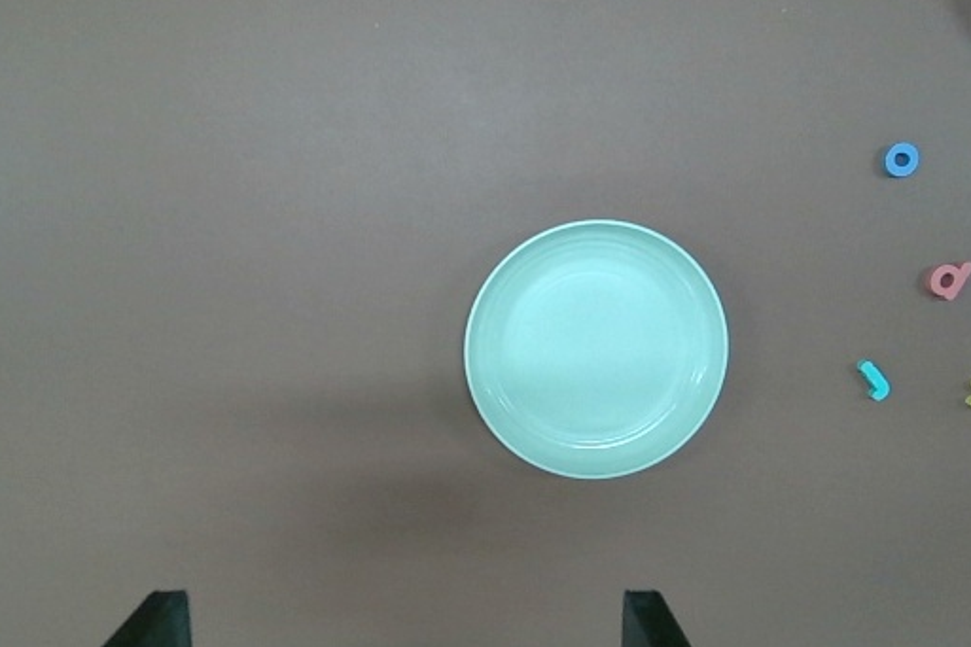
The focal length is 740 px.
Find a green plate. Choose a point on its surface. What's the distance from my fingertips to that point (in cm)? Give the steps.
Where the fingertips would meet: pixel (408, 605), depth ≈ 16.4 cm
Green plate: pixel (597, 324), depth ≈ 56.8 cm
Ahead = object depth - fingertip depth = 56.8 - 16.4 = 40.4 cm
Right of the fingertips ≈ 12.1 cm
Down from the fingertips ≈ -6.5 cm
Total distance = √(ahead² + right² + down²) = √(40.4² + 12.1² + (-6.5)²) = 42.7 cm
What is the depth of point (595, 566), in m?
0.599
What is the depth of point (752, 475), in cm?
58.7
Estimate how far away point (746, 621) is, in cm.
60.3
